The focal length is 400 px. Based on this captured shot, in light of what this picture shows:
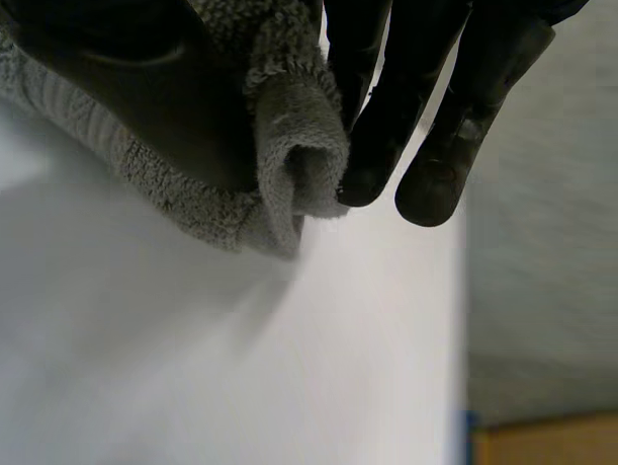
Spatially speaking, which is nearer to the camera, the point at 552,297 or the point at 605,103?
the point at 605,103

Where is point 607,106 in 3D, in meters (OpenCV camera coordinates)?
(0.376, -0.158, 0.504)

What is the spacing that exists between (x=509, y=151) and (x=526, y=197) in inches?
3.08

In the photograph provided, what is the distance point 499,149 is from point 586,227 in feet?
0.58

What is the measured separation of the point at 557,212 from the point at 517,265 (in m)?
0.11

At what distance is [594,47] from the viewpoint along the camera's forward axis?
47.6 centimetres

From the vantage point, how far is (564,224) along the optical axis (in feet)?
1.97

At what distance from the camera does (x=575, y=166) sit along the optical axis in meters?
0.55

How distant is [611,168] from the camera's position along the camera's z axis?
53.9 cm

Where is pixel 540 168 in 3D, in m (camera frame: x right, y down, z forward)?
(0.330, -0.091, 0.570)

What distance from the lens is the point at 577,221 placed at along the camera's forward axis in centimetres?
59.3

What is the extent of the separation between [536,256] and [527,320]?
143 mm

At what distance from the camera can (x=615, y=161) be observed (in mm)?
533

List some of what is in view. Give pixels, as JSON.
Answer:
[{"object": "towel", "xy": [295, 151]}]

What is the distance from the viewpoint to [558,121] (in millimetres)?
530

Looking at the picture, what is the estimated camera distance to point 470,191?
2.033ft
